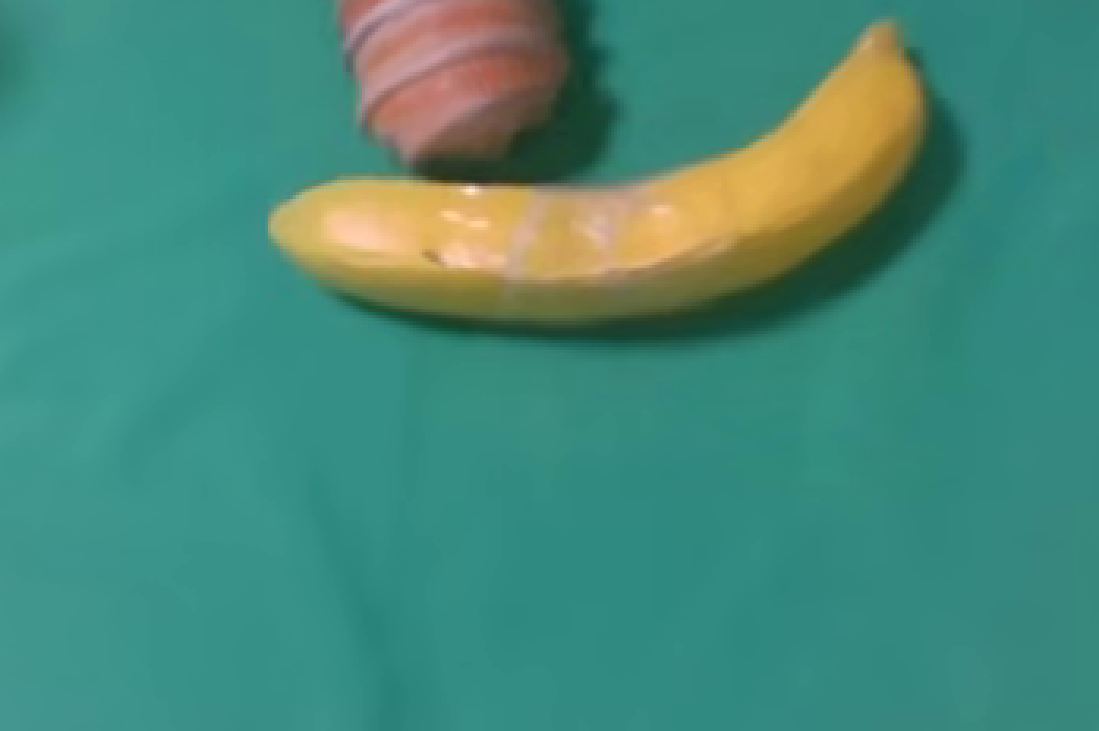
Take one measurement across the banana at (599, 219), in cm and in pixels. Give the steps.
Actual span ≈ 16.2 cm
Opposite edges: (347, 292), (924, 125)
Span in the image = √((924 − 347)² + (292 − 125)²) = 601 px
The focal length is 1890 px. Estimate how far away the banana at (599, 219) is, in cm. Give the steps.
Distance from the camera = focal length × actual span ÷ span in the image = 1890 × 16.2 ÷ 601 = 50.9 cm
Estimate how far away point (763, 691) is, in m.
0.465
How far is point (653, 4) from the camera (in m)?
0.570
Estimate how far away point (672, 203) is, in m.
0.500
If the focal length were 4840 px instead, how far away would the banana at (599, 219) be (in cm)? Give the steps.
Distance from the camera = focal length × actual span ÷ span in the image = 4840 × 16.2 ÷ 601 = 130.5 cm
